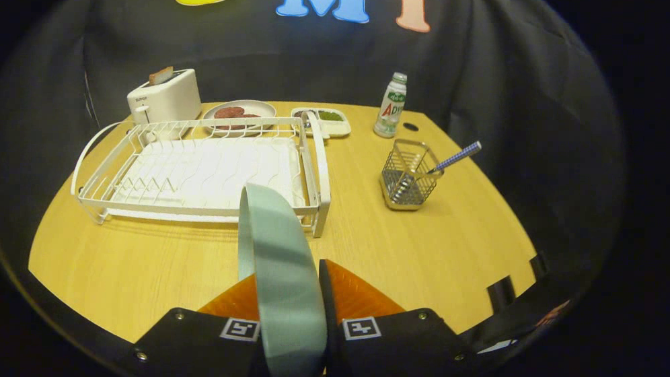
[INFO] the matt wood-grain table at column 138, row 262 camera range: 20 cm
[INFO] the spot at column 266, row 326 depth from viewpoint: 6 cm
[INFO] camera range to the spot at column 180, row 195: 31 cm
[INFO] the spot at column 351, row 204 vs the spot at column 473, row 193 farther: The spot at column 473, row 193
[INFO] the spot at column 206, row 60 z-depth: 53 cm
